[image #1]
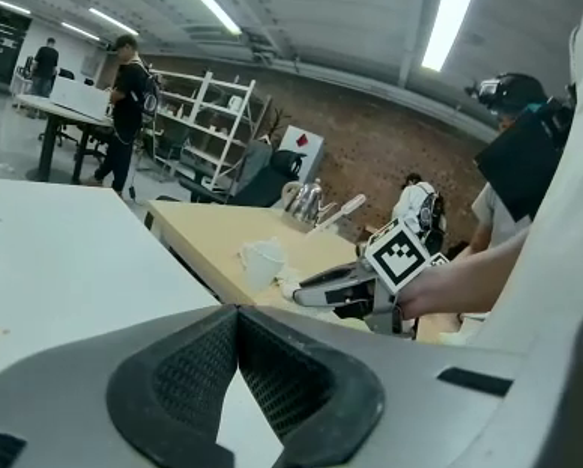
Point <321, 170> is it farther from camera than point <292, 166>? yes
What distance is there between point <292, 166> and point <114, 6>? 535 cm
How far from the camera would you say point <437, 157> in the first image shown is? 308 cm
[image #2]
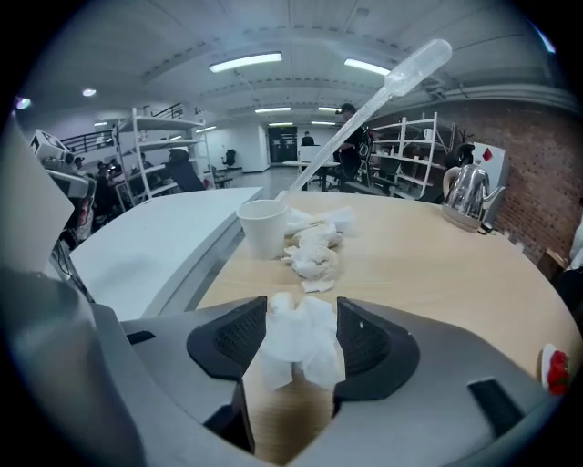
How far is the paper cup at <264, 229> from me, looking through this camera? 17 cm
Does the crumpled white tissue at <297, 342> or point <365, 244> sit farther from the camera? point <365, 244>
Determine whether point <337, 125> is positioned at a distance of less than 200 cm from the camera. no
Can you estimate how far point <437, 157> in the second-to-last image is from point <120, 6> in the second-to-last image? 631 cm
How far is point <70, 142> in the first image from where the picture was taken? 231 cm
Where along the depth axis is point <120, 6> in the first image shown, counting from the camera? 224 cm
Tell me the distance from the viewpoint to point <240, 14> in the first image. 237 cm
